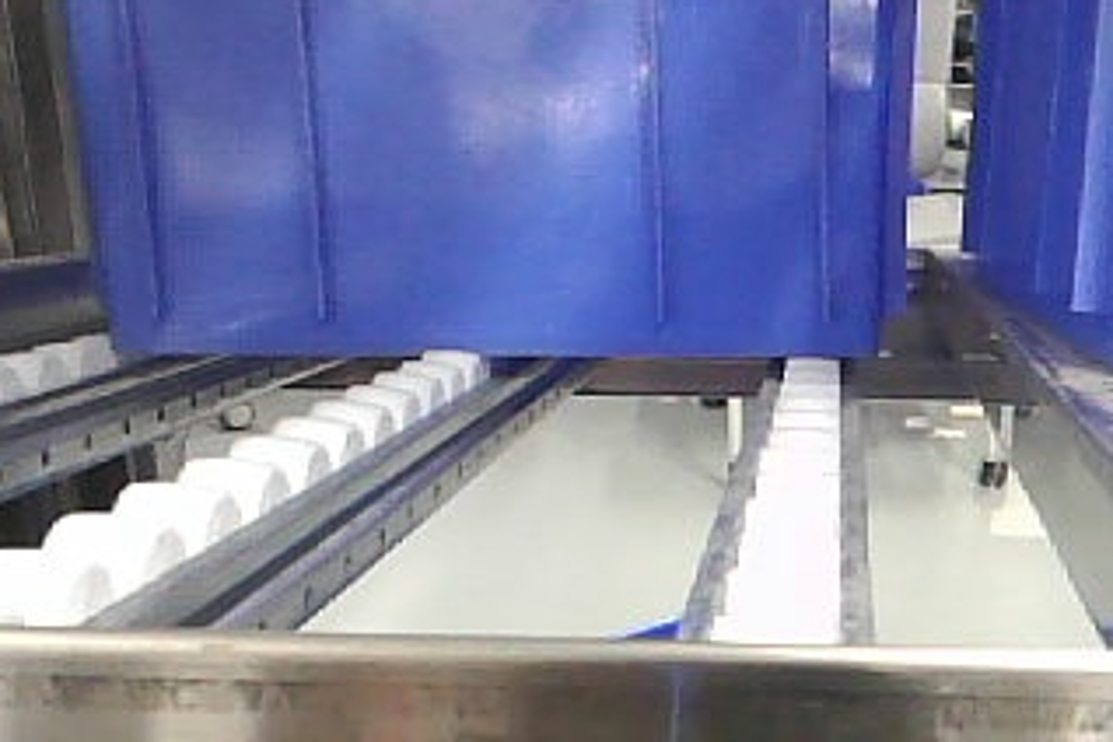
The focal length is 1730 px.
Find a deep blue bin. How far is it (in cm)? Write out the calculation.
Location: (379, 131)
Edge pixels: (83, 125), (906, 132)
Span in the image = √((906 − 83)² + (132 − 125)²) = 823 px
Actual span ≈ 32.4 cm
Depth = focal length × actual span / span in the image = 1730 × 32.4 / 823 = 68.1 cm
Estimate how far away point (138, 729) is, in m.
0.21
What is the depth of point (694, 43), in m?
0.66
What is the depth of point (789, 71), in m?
0.67
